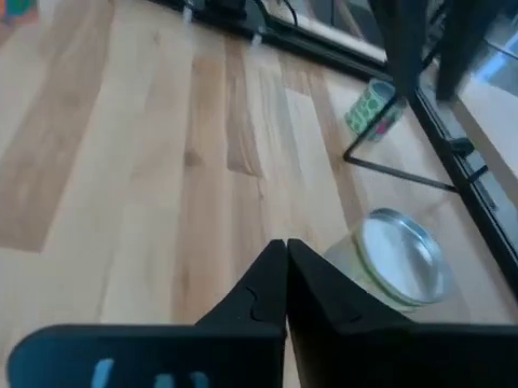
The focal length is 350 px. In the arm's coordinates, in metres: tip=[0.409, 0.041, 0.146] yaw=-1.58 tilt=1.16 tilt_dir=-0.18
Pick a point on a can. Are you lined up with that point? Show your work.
Can: at (389, 254)
Going straight down, the gripper lands at: (178, 387)
Error right in the picture ≈ 0.100 m
Error up in the picture ≈ 0.060 m
Picture right, in the arm's axes = (cos(yaw), sin(yaw)) = (cos(-1.58), sin(-1.58)) = (-0.009, -1.000)
Picture up, in the arm's axes = (-sin(yaw), cos(yaw)) = (1.000, -0.009)
Move = error right · picture right + error up · picture up = 0.100 · (-0.009, -1.000) + 0.060 · (1.000, -0.009) = (0.059, -0.101) m
New position = tip + move = (0.409, 0.041) + (0.059, -0.101) = (0.468, -0.060) m
Distance to move = √(0.059² + (-0.101)²) = 0.117 m
Lined up (within 0.02 m)? 0.117 ≥ 0.02, so no
